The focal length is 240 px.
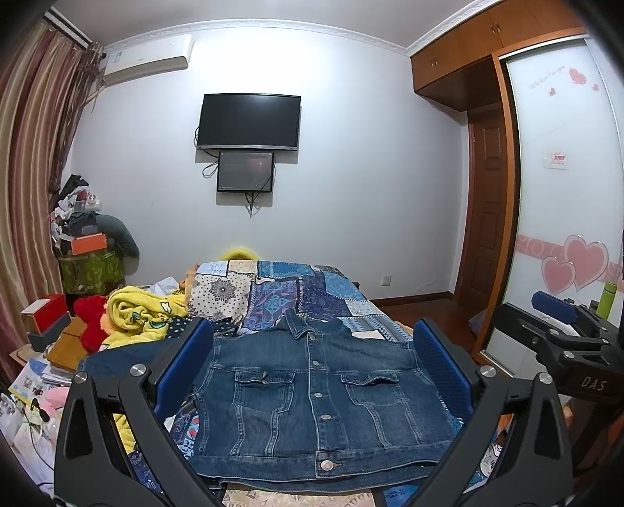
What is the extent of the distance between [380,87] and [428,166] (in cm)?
84.5

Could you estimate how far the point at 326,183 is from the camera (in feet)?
5.799

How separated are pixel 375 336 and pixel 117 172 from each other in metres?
2.037

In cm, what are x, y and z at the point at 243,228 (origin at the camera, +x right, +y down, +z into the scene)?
(-50.5, -16.6, 170.5)

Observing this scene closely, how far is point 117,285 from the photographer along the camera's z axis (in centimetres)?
134.5

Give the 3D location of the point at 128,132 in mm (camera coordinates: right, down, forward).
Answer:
(-1450, -935, 1290)

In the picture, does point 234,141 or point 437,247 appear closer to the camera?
point 234,141

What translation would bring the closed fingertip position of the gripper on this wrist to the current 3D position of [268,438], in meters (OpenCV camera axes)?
(-0.065, 0.243, 0.141)

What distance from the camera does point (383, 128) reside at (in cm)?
176.5

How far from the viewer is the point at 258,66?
4.664ft

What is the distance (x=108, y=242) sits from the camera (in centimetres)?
120.4

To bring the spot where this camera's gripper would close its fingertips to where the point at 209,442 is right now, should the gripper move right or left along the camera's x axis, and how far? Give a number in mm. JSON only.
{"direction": "left", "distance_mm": 166}

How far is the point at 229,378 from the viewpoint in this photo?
443 millimetres

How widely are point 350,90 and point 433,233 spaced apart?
1504mm

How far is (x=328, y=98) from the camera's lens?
160.7 cm

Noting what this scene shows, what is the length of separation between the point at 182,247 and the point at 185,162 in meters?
0.633

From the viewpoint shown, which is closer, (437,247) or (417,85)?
(417,85)

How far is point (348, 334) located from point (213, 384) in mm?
385

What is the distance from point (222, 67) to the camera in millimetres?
1356

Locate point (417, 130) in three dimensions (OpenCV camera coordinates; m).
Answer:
(0.948, -1.095, 1.835)

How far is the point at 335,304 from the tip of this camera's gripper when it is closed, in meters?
0.826

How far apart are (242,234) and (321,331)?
1251 millimetres

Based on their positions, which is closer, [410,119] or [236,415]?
[236,415]

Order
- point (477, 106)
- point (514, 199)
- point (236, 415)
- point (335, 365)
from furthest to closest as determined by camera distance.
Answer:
point (477, 106), point (514, 199), point (335, 365), point (236, 415)

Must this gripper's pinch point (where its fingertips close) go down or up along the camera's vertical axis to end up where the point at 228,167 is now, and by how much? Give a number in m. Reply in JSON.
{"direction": "up", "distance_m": 0.612}

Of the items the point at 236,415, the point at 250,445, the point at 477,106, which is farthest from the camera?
the point at 477,106

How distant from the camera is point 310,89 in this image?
1560 millimetres
